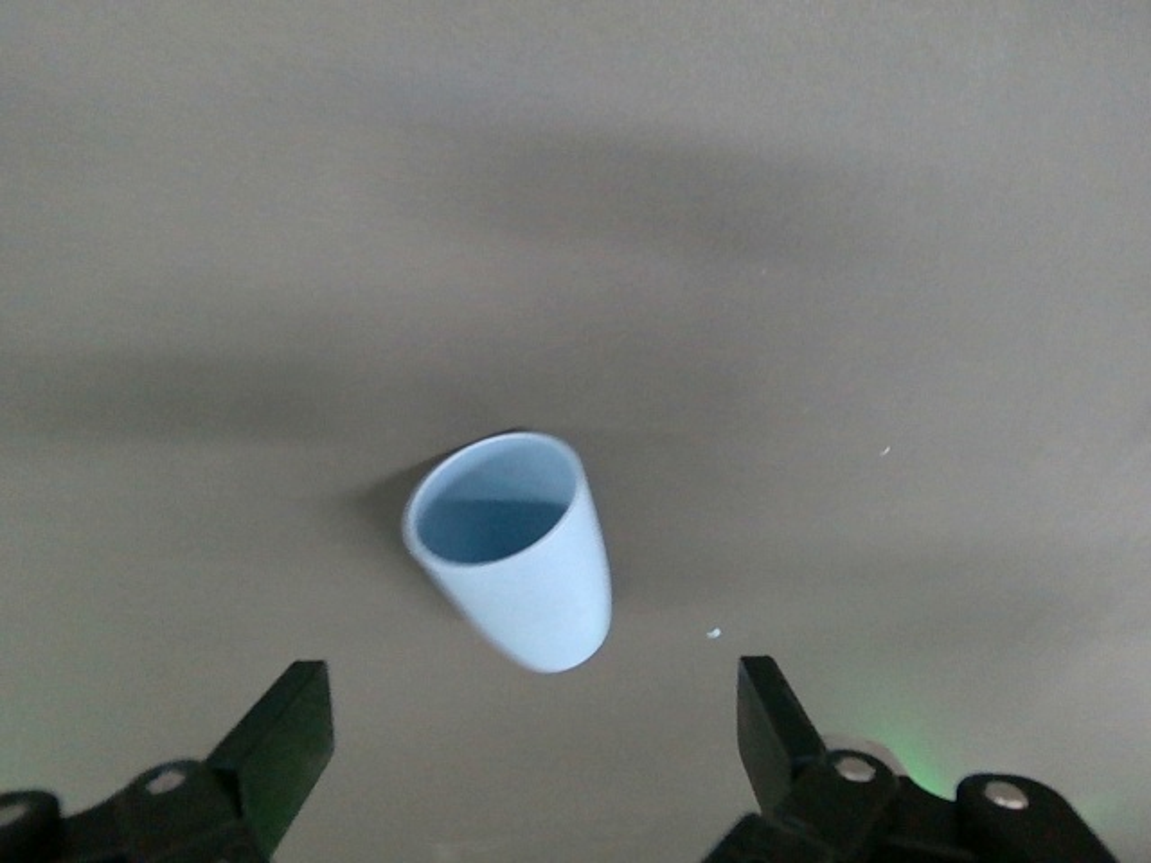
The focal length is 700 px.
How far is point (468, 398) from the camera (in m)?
0.314
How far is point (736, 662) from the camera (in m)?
0.472
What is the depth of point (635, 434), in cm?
34.4
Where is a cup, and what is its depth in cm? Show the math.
Pixel: (500, 525)
Endpoints: (457, 608), (590, 496)
Size in the image = √((590 - 457)² + (608 - 496)²) = 174 px
Actual size ≈ 8.3 cm
Distance = focal length × actual size / size in the image = 700 × 8.3 / 174 = 33.4 cm
